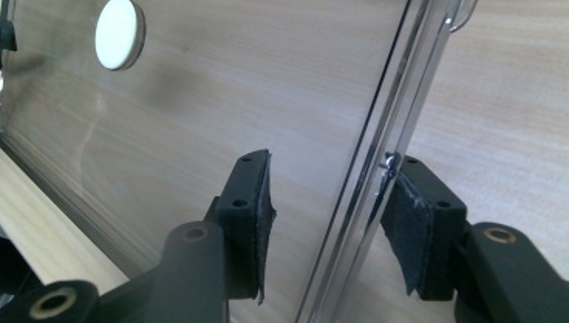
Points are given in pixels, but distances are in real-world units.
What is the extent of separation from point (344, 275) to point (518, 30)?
11.0 cm

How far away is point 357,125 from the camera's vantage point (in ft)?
0.410

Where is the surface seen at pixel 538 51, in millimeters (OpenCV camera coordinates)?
(91, -39, 115)

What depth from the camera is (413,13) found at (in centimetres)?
13.1

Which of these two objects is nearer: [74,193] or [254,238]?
[254,238]

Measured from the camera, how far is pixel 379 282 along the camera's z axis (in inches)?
3.95

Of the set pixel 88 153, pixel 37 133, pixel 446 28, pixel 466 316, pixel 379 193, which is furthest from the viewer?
pixel 37 133

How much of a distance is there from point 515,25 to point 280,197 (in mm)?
112

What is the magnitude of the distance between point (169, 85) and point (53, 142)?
109 mm

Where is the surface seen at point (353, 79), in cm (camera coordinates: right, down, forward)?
(2.8, -3.4, 13.7)

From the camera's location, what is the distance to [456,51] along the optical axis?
0.128 metres

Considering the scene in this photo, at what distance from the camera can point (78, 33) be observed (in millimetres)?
268

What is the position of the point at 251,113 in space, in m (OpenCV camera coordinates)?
(-0.016, -0.024, 0.166)

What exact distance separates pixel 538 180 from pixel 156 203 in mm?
168

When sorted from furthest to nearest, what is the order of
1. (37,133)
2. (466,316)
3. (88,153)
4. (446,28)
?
1. (37,133)
2. (88,153)
3. (446,28)
4. (466,316)

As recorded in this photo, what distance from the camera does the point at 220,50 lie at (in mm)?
189

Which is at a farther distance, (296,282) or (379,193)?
(296,282)

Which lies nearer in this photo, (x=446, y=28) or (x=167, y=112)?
(x=446, y=28)

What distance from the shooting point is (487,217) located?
0.105 meters

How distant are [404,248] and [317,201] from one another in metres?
0.045

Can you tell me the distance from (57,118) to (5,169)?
0.051 metres

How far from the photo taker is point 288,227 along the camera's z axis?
0.136 meters

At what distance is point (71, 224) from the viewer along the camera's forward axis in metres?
0.191
